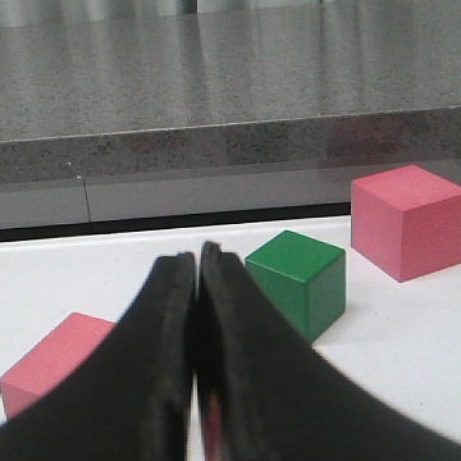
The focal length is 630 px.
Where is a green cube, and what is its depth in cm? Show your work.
Position in the image: (300, 281)
Edge pixels: (273, 237), (341, 314)
Apparent size = √((341 - 273)² + (314 - 237)²) = 103 px
True size ≈ 6.6 cm
Depth = focal length · true size / apparent size = 630 · 6.6 / 103 = 40.4 cm
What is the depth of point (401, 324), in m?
0.412
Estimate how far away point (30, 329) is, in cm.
43.6
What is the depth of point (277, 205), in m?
0.560
